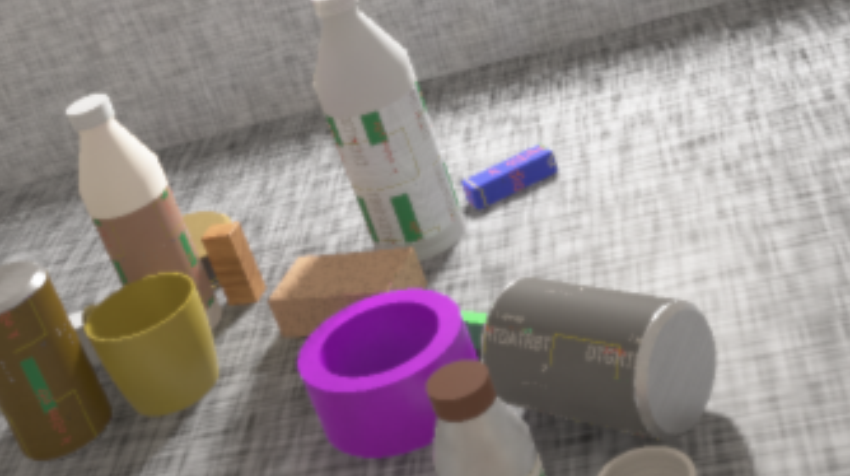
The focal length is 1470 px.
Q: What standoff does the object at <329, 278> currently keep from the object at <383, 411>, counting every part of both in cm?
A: 3.0
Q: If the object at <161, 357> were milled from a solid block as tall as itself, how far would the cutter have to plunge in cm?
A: 6.4
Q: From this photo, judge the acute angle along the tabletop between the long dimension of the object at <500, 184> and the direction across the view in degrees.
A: 23
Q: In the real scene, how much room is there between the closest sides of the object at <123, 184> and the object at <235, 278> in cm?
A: 0.6
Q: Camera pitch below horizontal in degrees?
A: 27
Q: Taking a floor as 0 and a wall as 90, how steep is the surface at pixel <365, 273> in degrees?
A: 0
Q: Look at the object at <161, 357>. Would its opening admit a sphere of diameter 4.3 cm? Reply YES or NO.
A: YES
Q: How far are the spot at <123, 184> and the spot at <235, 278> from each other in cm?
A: 12.0
